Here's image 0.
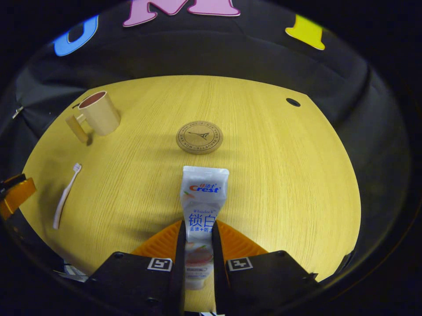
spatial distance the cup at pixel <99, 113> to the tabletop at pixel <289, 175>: 0.414 m
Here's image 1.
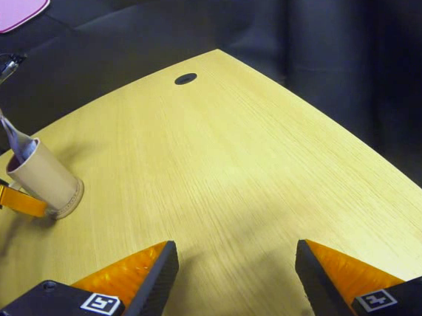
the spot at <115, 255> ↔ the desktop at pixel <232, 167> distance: 0.187 m
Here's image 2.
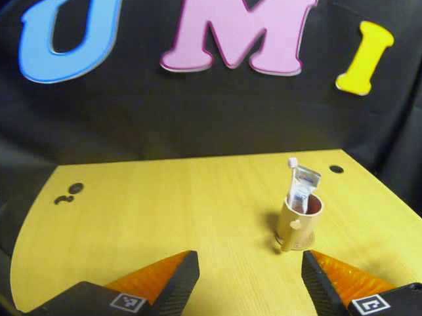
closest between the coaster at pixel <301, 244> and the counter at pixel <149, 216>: the coaster
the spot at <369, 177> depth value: 0.603 m
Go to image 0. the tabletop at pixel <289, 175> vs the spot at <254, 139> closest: the tabletop at pixel <289, 175>
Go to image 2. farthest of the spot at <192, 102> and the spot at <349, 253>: the spot at <192, 102>
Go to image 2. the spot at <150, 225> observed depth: 0.434 m
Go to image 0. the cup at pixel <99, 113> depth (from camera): 0.213 m
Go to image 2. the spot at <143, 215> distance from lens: 0.456 m
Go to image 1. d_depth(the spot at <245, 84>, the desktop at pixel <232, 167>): 0.139 m
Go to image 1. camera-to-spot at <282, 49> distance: 0.586 m
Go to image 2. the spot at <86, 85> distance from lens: 0.420 m
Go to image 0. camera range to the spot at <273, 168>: 0.256 m
